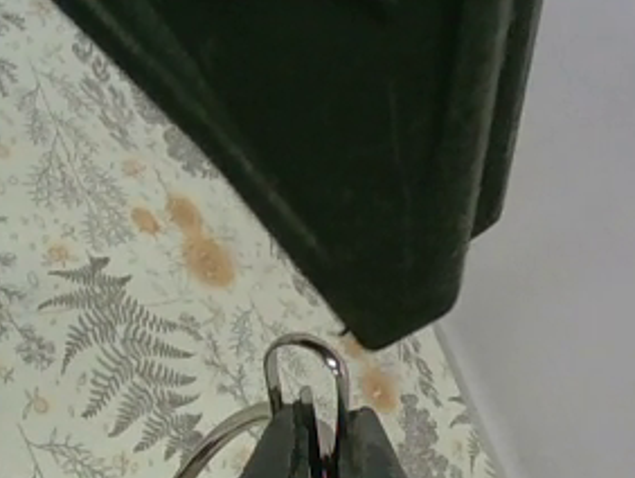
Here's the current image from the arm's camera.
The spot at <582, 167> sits 73.8 cm from the camera.
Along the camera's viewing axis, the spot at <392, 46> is 8.4 cm out.
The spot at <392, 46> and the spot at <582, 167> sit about 68.9 cm from each other.
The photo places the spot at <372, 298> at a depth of 9.6 cm.
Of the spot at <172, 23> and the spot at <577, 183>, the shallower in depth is the spot at <172, 23>.
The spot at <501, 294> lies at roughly 78.9 cm from the camera.
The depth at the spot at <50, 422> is 49.4 cm.
